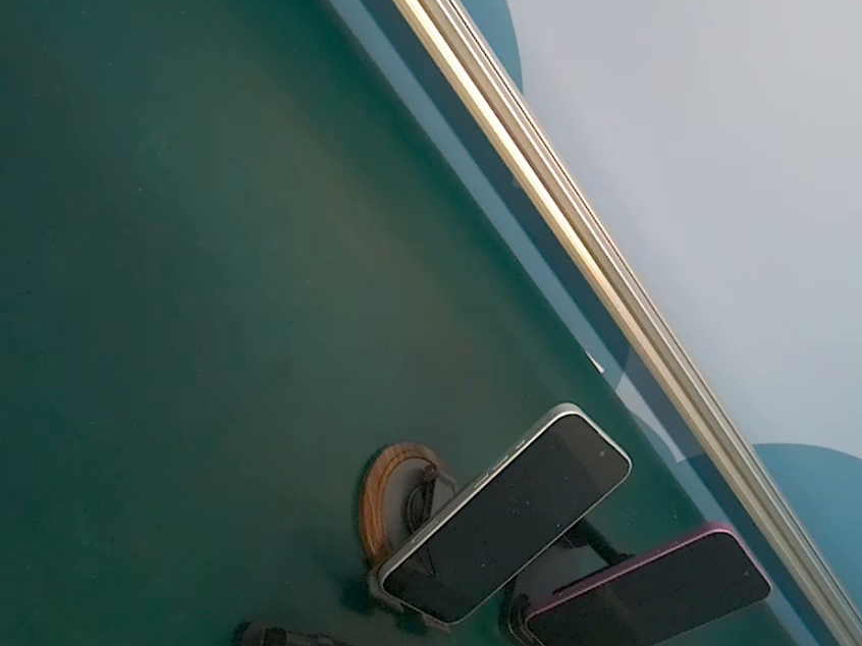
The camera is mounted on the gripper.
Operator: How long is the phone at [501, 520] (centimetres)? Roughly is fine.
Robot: 14
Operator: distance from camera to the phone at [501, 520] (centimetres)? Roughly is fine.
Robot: 37
